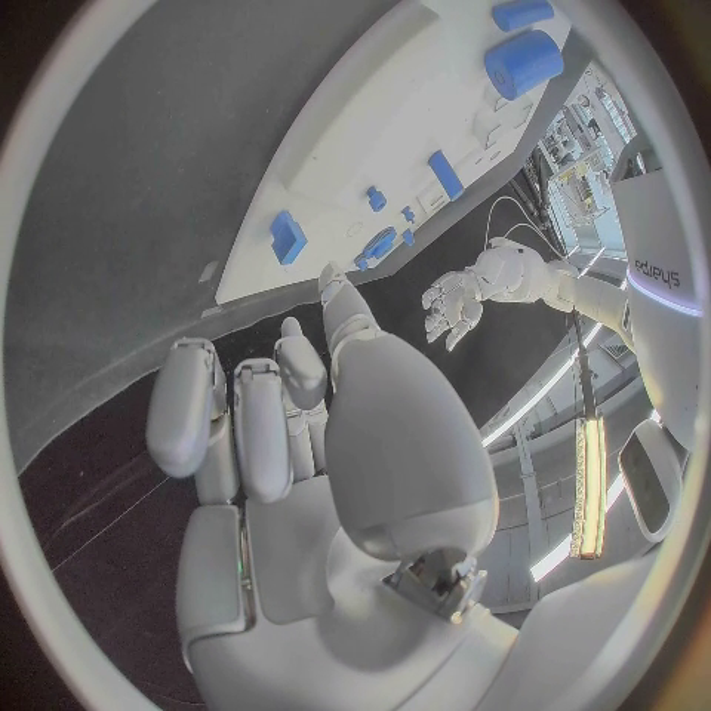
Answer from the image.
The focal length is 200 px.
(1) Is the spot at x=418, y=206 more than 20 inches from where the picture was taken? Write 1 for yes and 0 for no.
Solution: 0
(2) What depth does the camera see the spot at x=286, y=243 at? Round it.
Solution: It's roughly 5 inches from the lens.
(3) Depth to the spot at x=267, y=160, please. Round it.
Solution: Close to 3 inches.
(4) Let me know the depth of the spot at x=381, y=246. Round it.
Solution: Close to 12 inches.
